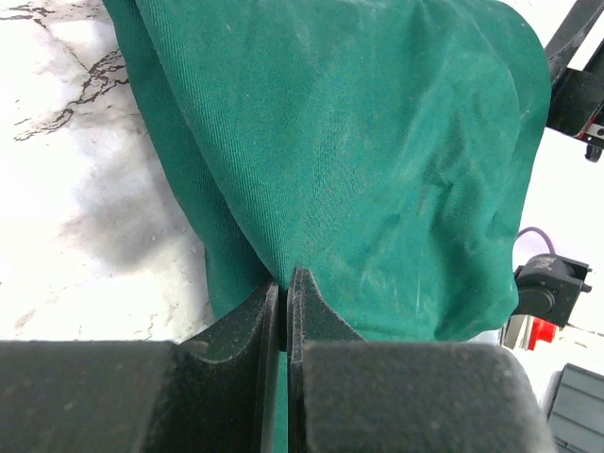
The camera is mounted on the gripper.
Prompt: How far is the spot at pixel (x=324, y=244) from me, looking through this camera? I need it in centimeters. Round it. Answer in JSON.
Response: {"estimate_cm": 19}

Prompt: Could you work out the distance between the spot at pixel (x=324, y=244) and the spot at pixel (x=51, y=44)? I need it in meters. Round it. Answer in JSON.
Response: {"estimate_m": 0.13}

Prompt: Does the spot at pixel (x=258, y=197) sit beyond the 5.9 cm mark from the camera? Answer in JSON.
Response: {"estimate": true}

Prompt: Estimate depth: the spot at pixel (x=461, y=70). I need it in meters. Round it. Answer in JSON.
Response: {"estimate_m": 0.22}

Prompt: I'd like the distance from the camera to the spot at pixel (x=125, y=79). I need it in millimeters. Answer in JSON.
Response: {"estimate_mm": 146}

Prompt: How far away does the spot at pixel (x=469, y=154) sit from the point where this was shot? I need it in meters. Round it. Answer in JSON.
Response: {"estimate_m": 0.24}

